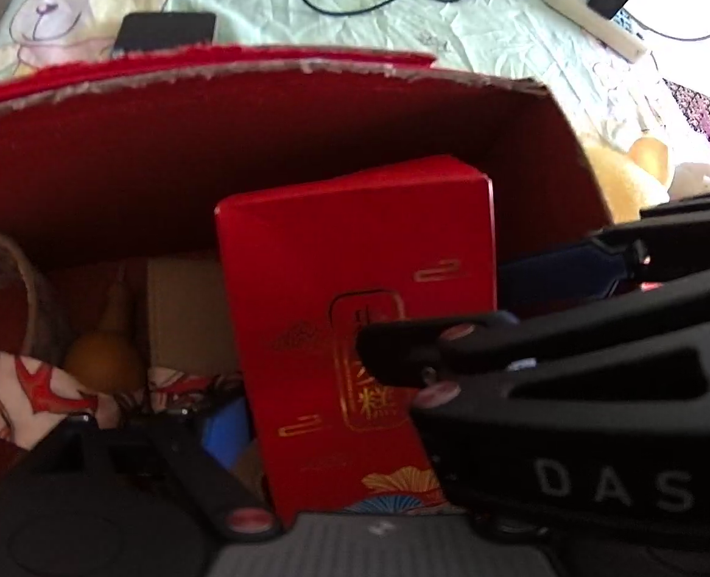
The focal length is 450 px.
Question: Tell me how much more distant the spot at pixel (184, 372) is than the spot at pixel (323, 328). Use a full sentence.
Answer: Measured from the camera, the spot at pixel (184, 372) sits behind the spot at pixel (323, 328) by 4.6 cm.

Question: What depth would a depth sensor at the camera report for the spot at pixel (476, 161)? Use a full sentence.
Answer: The distance from the camera to the spot at pixel (476, 161) is 20.8 cm.

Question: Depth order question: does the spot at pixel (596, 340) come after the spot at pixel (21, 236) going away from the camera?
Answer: Nope

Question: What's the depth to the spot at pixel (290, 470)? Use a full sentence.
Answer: Along the camera's viewing axis, the spot at pixel (290, 470) is 14.1 cm out.

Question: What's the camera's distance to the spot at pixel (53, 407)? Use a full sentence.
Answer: In camera coordinates, the spot at pixel (53, 407) has a depth of 12.3 cm.

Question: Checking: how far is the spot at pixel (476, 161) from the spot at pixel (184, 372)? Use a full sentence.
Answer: Going straight from the spot at pixel (476, 161) to the spot at pixel (184, 372) covers 16.5 cm.

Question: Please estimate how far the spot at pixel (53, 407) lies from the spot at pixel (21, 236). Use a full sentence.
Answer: Measured point to point, the spot at pixel (53, 407) and the spot at pixel (21, 236) are 9.0 cm apart.

